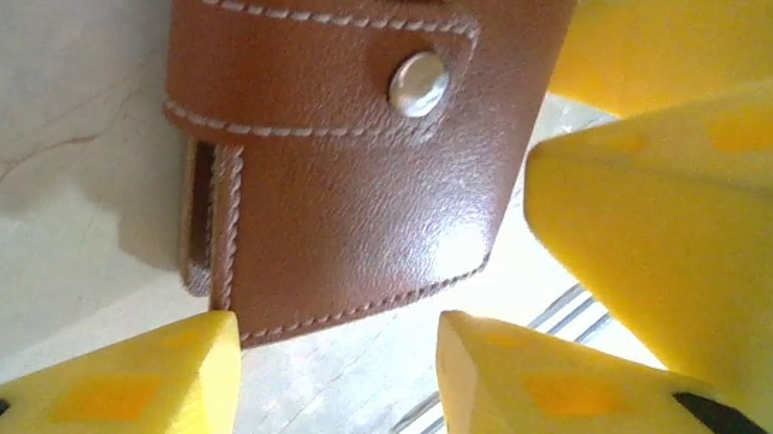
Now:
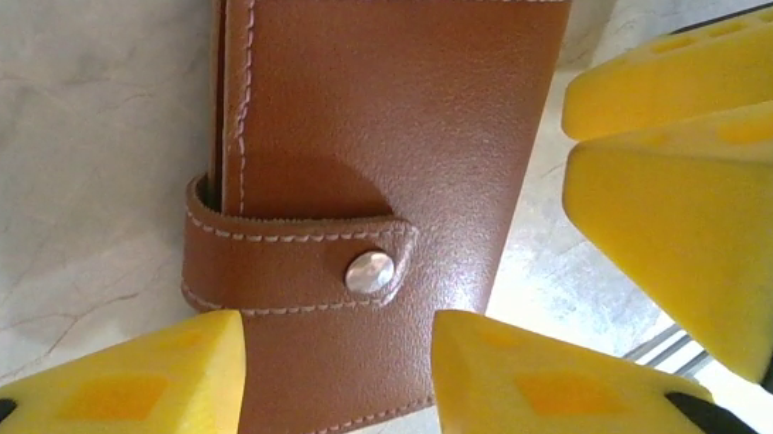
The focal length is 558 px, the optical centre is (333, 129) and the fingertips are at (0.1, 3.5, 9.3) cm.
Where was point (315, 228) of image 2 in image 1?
[358, 7]
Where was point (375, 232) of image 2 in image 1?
[432, 25]
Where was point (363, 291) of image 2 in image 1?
[407, 114]
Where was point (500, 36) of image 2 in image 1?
out of view
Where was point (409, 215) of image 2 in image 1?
[469, 10]
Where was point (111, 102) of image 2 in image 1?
out of view
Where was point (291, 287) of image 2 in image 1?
[320, 96]
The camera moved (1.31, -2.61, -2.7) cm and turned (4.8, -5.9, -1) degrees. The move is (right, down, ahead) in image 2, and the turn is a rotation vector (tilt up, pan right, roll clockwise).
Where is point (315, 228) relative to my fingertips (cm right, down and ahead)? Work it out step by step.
Same point in image 1: (358, 7)
Lens distortion: small
Corrected for the turn = (358, 7) rotated by (-4.8, 5.9, 1) degrees = (417, 55)
Shift in y = 55 − 228 = -173 px
Pixels from centre = 55 − 129 = -74 px
Depth = (focal length × move down − pixels from centre × move ahead) / shift = (558 × (-2.61) − (-74) × (-2.7)) / (-173) = (-1456.38 − 199.8) / (-173) = -1656.18 / (-173) = 9.6 cm
Right of the camera = (x − centre x) × depth / focal length = (315 − 333) × 9.6 / 558 = -0.3 cm
Down from the camera = (y − centre y) × depth / focal length = (228 − 129) × 9.6 / 558 = 1.7 cm
Offset = (right, down, depth) − fingertips = (-0.3, 1.7, 9.6) − (0.1, 3.5, 9.3) = (-0.4, -1.8, 0.3) cm
If I closed now, would that point be between the fingertips? maybe
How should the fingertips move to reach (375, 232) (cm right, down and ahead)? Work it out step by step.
Same point in image 1: (432, 25)
Lens distortion: small
Corrected for the turn = (432, 25) rotated by (-4.8, 5.9, 1) degrees = (492, 73)
Shift in y = 73 − 232 = -159 px
Pixels from centre = 73 − 129 = -56 px
Depth = (focal length × move down − pixels from centre × move ahead) / shift = (558 × (-2.61) − (-56) × (-2.7)) / (-159) = (-1456.38 − 151.2) / (-159) = -1607.58 / (-159) = 10.1 cm
Right of the camera = (x − centre x) × depth / focal length = (375 − 333) × 10.1 / 558 = 0.8 cm
Down from the camera = (y − centre y) × depth / focal length = (232 − 129) × 10.1 / 558 = 1.9 cm
Offset = (right, down, depth) − fingertips = (0.8, 1.9, 10.1) − (0.1, 3.5, 9.3) = (0.7, -1.6, 0.8) cm
If I closed now, would that point be between the fingertips? maybe
